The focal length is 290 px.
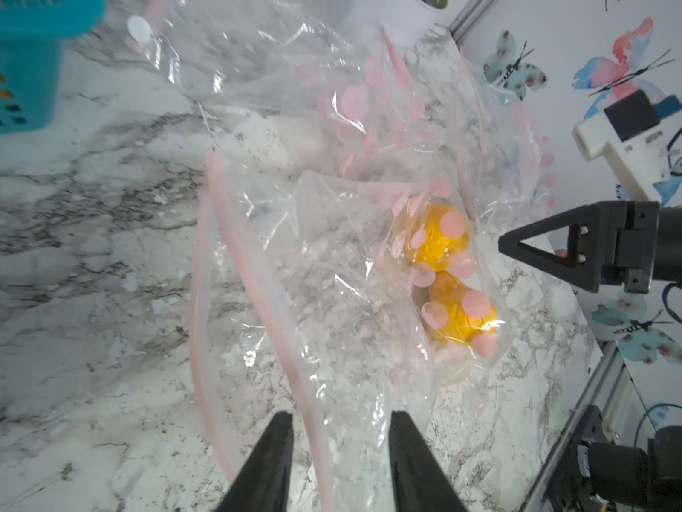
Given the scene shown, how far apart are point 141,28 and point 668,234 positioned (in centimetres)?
44.8

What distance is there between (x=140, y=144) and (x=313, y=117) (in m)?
0.180

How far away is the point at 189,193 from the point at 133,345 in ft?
0.374

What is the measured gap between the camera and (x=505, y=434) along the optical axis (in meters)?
0.343

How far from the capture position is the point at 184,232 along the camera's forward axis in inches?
8.74

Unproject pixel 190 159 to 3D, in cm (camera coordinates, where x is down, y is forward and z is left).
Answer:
(-7.6, 24.3, 12.8)

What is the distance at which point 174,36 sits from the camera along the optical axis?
0.271 meters

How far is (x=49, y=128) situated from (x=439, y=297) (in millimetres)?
343

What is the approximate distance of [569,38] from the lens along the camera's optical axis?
545mm

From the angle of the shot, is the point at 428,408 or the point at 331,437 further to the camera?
the point at 428,408

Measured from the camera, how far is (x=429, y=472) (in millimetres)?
67

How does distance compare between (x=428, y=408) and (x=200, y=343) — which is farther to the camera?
(x=428, y=408)

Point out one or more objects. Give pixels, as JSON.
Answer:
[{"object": "pink zip strips", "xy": [259, 301]}]

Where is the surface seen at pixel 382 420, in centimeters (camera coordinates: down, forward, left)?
(14.1, 25.9, -3.7)

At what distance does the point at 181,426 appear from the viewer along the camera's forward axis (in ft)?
0.605

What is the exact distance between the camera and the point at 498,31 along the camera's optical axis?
0.619m

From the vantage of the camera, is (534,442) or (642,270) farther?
(534,442)

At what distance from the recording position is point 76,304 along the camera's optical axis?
0.176 m
